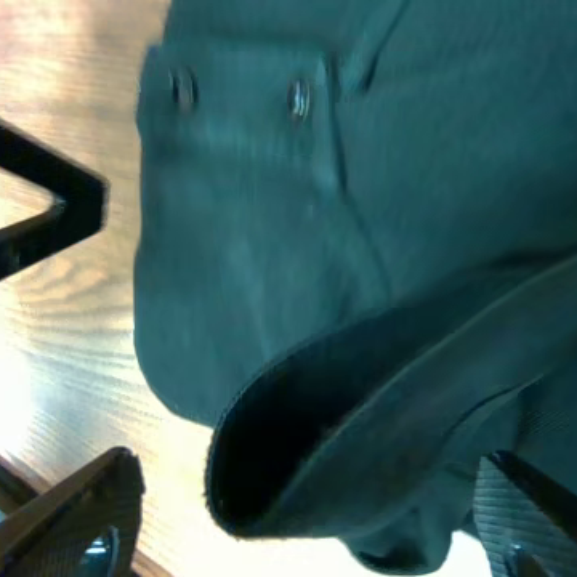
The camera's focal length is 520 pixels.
Operator: Estimate the distance from the fingertips to the dark fabric @ x=513, y=119.
Robot: Distance is 8.6 cm.
